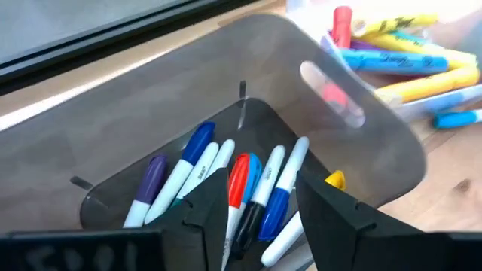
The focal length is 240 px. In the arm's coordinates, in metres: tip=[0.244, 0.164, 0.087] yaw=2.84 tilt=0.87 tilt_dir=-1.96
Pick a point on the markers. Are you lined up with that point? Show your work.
Markers: pixel (248, 184)
Where the gripper would land if lowered vertically: (248, 213)
Offset right in the image ≈ 0.000 m
Offset up in the image ≈ 0.020 m
Image right, in the arm's axes = (cos(yaw), sin(yaw)) = (cos(2.84), sin(2.84)) = (-0.955, 0.297)
Image up, in the arm's axes = (-sin(yaw), cos(yaw)) = (-0.297, -0.955)
Move = offset right · image right + offset up · image up = 0.000 · (-0.955, 0.297) + 0.020 · (-0.297, -0.955) = (-0.006, -0.019) m
New position = tip + move = (0.244, 0.164) + (-0.006, -0.019) = (0.238, 0.145) m
Distance to move = √((-0.006)² + (-0.019)²) = 0.01992 m
Lined up (within 0.02 m)? 0.01992 < 0.02, so yes
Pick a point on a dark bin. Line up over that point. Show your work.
Dark bin: pixel (227, 106)
Where the gripper would land if lowered vertically: (248, 213)
Offset right in the image ≈ -0.018 m
Offset up in the image ≈ 0.095 m
Image right, in the arm's axes = (cos(yaw), sin(yaw)) = (cos(2.84), sin(2.84)) = (-0.955, 0.297)
Image up, in the arm's axes = (-sin(yaw), cos(yaw)) = (-0.297, -0.955)
Move = offset right · image right + offset up · image up = -0.018 · (-0.955, 0.297) + 0.095 · (-0.297, -0.955) = (-0.011, -0.096) m
New position = tip + move = (0.244, 0.164) + (-0.011, -0.096) = (0.233, 0.068) m
Distance to move = √((-0.011)² + (-0.096)²) = 0.097 m
Lined up already (within 0.02 m)? 0.097 ≥ 0.02, so no
